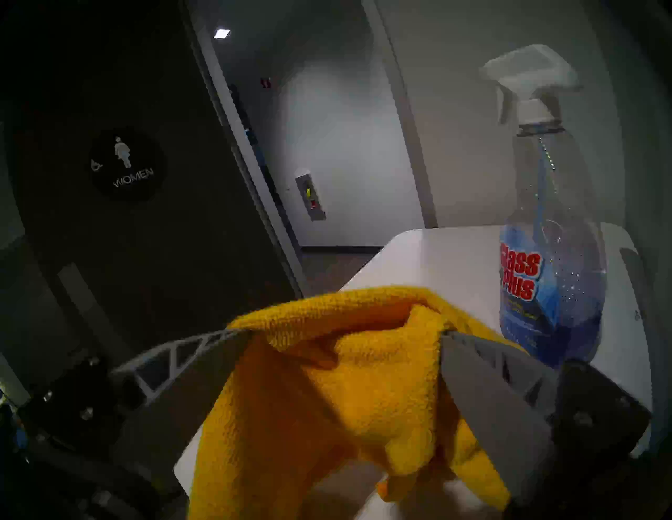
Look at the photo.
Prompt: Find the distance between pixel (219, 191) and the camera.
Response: 113.5 centimetres

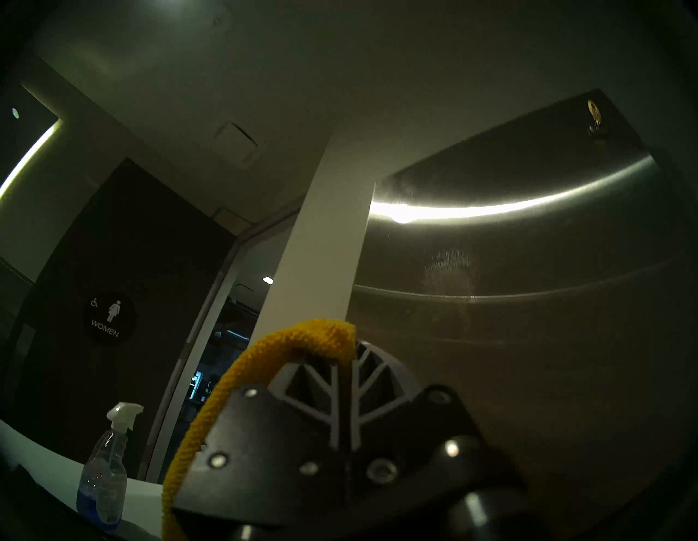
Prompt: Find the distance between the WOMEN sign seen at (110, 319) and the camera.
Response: 124.9 centimetres

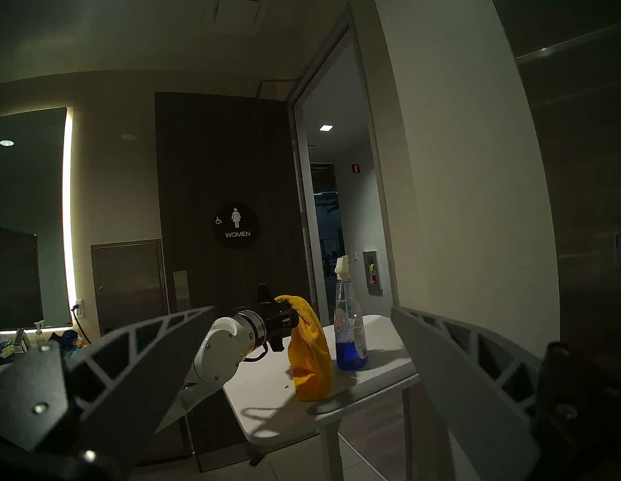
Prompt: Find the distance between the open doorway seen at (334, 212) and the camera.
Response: 473.8 centimetres

